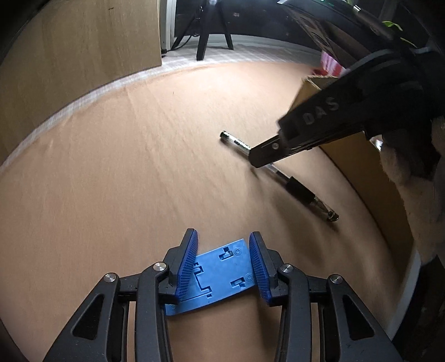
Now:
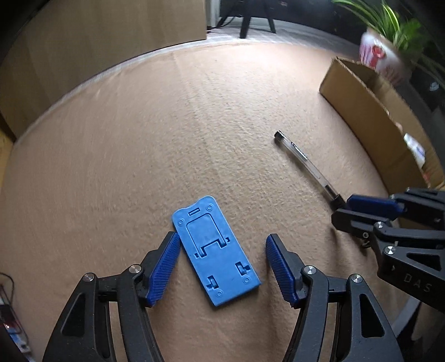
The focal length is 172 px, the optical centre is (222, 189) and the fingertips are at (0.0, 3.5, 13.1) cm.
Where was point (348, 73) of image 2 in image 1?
[319, 91]
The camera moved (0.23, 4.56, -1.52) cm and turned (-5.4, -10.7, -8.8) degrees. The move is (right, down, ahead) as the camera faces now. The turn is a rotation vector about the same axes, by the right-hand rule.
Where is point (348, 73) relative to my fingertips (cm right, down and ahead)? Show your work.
Match in image 1: (319, 91)
Lens distortion: too large to triangulate
Estimated depth ≈ 14.4 cm
Right of the camera ≈ 17.0 cm
Down from the camera ≈ -15.6 cm
From the fingertips = (right, down, depth) - fingertips = (17.0, -15.6, 14.4) - (0.0, 3.5, 13.1) = (17.0, -19.1, 1.3) cm
Between the fingers? no
